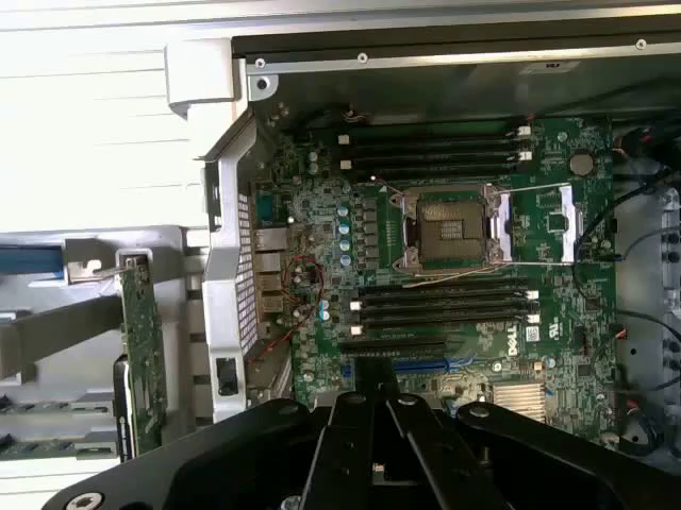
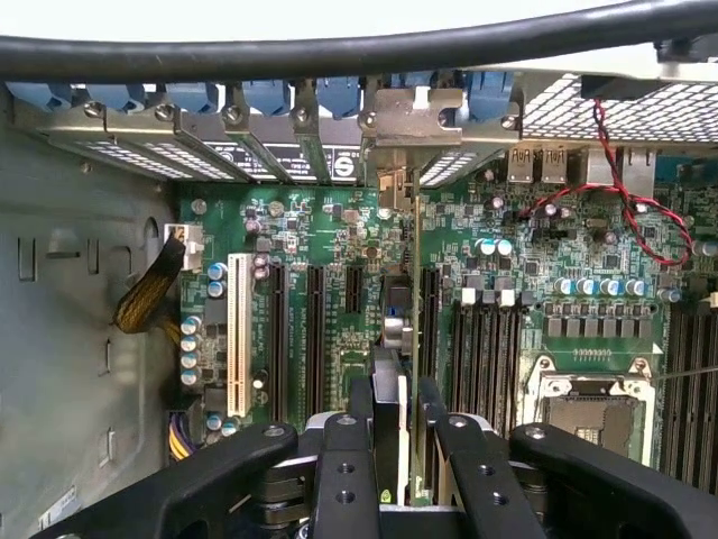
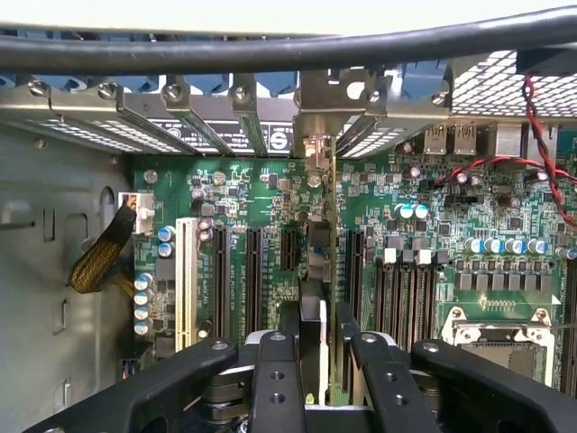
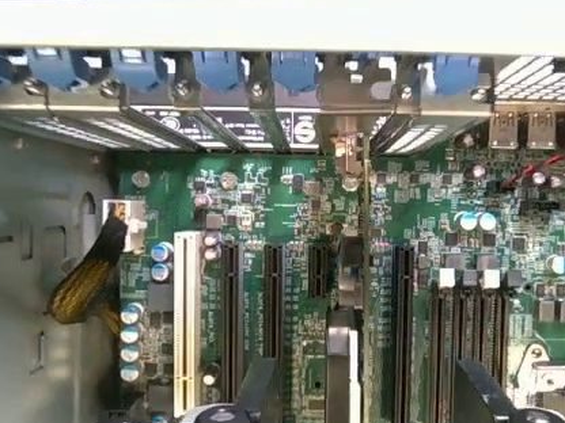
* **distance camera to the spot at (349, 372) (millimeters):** 181
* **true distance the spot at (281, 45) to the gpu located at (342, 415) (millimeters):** 129
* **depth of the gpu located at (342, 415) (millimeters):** 181
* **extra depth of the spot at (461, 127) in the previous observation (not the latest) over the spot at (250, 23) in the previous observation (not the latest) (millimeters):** 138
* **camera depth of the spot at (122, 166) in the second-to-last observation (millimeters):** 216
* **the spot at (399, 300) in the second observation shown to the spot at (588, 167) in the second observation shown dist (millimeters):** 129
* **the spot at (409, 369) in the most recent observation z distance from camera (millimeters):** 249
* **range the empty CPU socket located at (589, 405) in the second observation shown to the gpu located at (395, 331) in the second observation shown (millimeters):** 159
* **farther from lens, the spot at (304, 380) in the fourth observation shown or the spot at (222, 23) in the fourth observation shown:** spot at (304, 380) in the fourth observation shown
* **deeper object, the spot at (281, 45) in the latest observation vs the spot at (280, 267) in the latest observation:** spot at (280, 267) in the latest observation
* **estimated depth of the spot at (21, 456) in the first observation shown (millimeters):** 369
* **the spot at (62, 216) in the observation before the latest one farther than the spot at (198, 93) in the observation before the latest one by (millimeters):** 52
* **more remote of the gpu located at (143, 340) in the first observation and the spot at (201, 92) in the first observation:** gpu located at (143, 340) in the first observation
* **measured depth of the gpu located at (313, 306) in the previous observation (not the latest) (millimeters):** 140
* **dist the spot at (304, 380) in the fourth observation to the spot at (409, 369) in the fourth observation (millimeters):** 51
